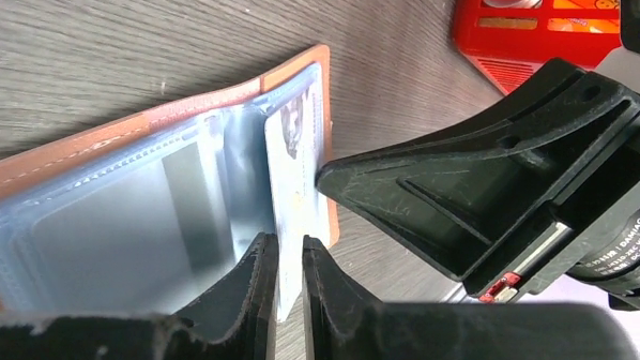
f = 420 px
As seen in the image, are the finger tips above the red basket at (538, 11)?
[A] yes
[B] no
B
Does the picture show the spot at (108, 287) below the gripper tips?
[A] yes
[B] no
A
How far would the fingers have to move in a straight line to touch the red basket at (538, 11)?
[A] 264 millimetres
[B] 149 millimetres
A
